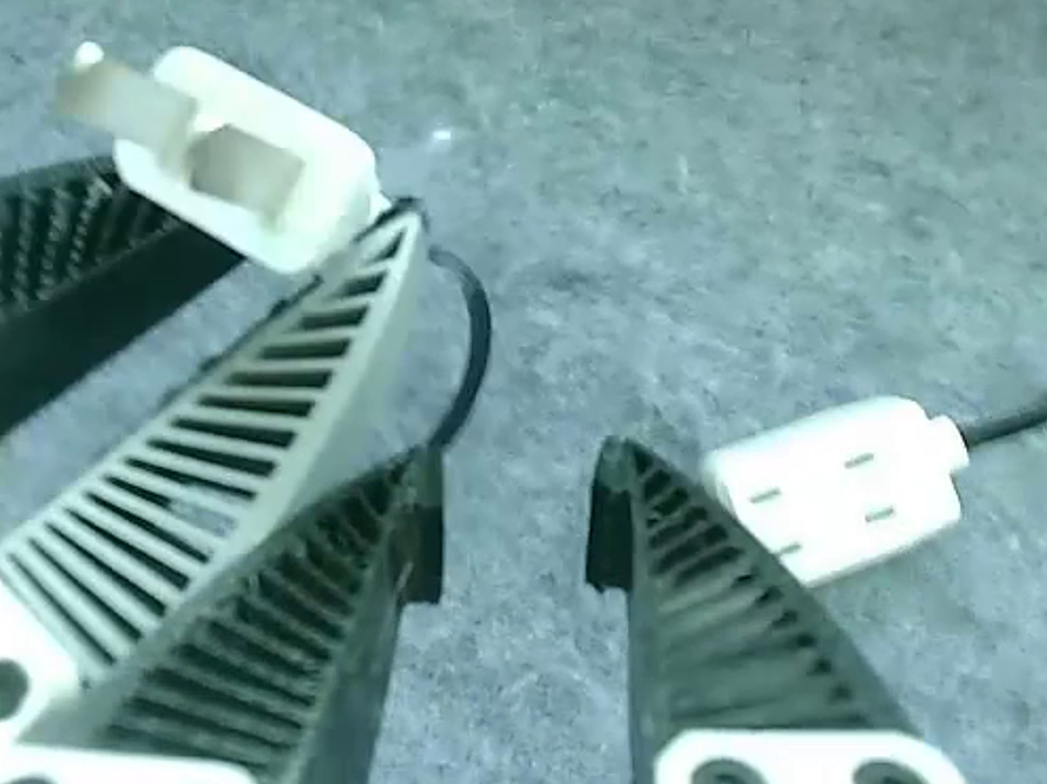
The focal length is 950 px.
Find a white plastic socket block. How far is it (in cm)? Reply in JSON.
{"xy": [838, 489], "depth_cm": 20.4}
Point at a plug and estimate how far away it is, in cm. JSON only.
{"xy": [218, 146], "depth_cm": 10.0}
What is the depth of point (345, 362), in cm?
10.5
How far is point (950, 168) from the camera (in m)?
0.25
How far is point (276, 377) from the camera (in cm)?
10.5
